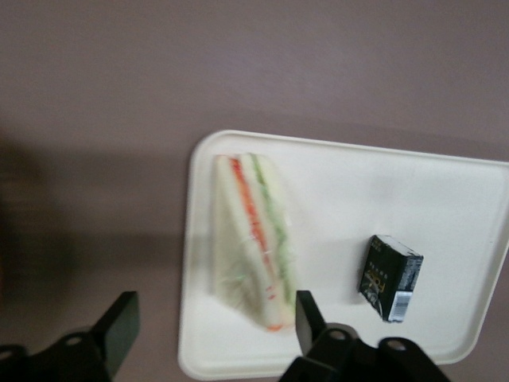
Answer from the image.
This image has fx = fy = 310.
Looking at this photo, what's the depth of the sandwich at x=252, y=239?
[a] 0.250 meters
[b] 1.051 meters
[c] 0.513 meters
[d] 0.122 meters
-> a
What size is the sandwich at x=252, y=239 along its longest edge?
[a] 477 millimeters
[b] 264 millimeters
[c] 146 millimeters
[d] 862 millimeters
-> c
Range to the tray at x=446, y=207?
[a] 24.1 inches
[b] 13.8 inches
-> b
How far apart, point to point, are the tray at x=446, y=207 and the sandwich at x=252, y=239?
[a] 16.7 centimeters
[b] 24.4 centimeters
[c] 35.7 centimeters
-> b
